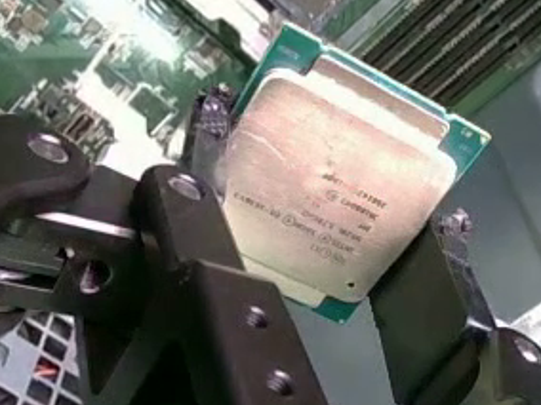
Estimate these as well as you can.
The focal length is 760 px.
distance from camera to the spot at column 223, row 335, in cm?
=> The depth is 8.3 cm.
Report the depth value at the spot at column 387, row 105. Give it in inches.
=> It's about 5.8 in away.
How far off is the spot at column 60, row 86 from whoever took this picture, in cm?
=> It's roughly 27.9 cm from the lens.
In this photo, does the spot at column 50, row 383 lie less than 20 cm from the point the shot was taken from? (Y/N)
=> N.
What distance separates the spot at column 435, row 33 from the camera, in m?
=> Depth: 0.264 m.
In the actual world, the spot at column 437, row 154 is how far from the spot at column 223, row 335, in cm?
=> Around 7.8 cm.
